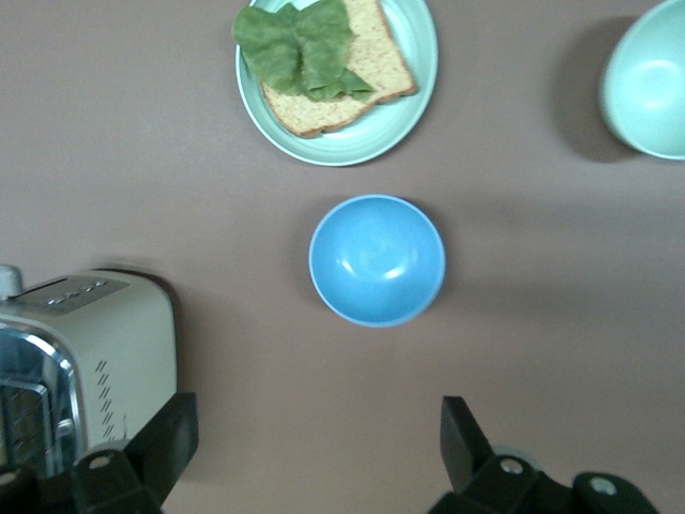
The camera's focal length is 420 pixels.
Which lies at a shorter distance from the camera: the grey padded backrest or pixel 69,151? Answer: grey padded backrest not visible
